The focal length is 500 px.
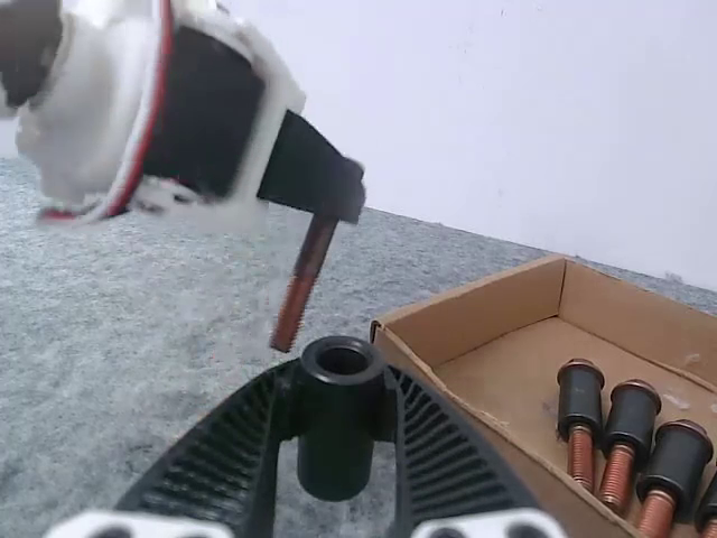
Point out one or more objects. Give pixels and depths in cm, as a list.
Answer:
- bolt (300,286): 17.8 cm
- black sleeve (336,416): 10.8 cm

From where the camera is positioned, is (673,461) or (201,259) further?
(201,259)

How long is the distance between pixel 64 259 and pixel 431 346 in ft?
0.89

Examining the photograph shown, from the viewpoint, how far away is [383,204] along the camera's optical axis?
19.79 inches

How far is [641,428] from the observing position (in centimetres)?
20.8

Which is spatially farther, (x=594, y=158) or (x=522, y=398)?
(x=594, y=158)

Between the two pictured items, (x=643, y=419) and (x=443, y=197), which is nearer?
(x=643, y=419)

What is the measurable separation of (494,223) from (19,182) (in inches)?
18.67

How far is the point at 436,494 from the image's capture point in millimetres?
81

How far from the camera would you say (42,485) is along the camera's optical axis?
0.602 ft

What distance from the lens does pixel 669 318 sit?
26.9 cm

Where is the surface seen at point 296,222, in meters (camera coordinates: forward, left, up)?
(0.454, 0.066, 0.043)

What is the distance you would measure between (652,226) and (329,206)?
0.33 m

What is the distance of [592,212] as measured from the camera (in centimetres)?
40.8

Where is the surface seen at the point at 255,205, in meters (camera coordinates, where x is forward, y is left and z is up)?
(0.131, 0.030, 0.017)

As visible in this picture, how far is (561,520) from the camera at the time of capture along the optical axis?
0.16 m

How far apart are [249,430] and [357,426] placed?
0.03 meters

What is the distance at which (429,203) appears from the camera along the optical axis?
0.48 meters
